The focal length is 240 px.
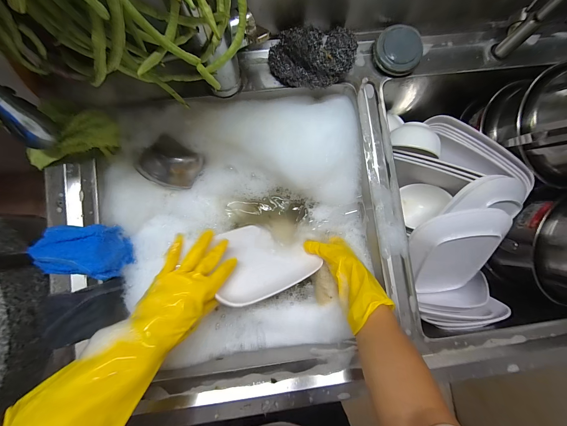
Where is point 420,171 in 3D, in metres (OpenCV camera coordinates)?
(0.286, -0.087, 0.502)

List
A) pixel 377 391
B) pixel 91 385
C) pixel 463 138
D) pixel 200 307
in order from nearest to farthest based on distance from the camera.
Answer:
pixel 91 385 → pixel 377 391 → pixel 200 307 → pixel 463 138

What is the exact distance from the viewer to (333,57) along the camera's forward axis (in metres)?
0.383

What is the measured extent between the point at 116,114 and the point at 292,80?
302 millimetres

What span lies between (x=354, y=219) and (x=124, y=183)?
0.433 m

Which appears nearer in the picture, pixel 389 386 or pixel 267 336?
pixel 389 386

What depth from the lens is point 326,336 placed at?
429 millimetres

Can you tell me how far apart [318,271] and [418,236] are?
0.181 meters

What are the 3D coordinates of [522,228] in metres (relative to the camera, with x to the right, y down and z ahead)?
(0.438, 0.028, 0.440)

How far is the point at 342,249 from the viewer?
0.436 meters

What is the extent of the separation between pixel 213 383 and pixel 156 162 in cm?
39.1

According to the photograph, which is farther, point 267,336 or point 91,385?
point 267,336

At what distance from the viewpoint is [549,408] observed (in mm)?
745

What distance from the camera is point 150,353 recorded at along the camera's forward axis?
28.6 cm

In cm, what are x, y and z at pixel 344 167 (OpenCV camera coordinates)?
(11.1, -8.1, 43.4)

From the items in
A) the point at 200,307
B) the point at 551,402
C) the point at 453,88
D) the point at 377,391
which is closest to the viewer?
the point at 377,391

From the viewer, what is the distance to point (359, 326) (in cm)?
34.3

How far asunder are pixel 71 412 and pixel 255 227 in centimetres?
34.4

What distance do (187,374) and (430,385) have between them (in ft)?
1.154

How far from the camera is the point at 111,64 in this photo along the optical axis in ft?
0.744

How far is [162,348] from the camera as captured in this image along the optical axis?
295 mm

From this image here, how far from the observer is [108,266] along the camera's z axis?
1.267ft

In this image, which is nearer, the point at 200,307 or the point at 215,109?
the point at 200,307
